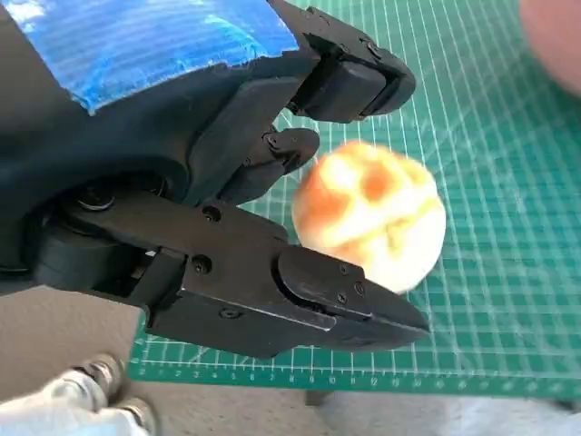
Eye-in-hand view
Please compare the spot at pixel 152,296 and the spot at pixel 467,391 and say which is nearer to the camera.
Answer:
the spot at pixel 152,296
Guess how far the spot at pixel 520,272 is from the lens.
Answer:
18.2 cm
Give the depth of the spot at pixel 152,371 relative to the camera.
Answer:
17.9 cm
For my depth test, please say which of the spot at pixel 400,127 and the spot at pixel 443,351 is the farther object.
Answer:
the spot at pixel 400,127
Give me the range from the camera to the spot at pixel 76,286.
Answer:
6.6 cm
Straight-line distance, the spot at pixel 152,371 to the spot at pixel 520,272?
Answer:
19.5 cm
